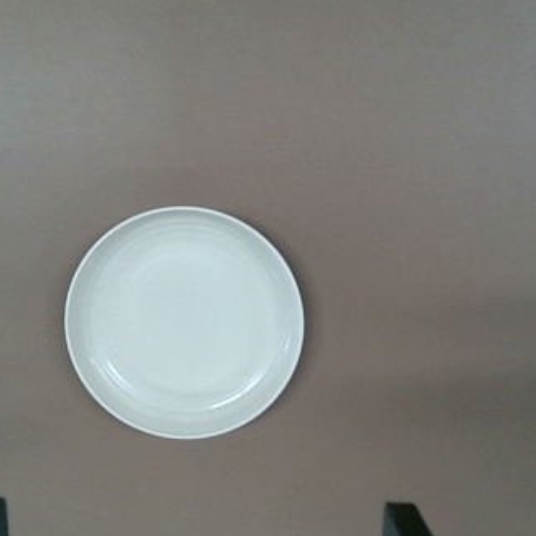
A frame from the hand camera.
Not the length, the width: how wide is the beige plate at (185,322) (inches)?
Approximately 7.9 inches
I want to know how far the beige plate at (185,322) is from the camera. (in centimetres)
Approximately 54.9 centimetres
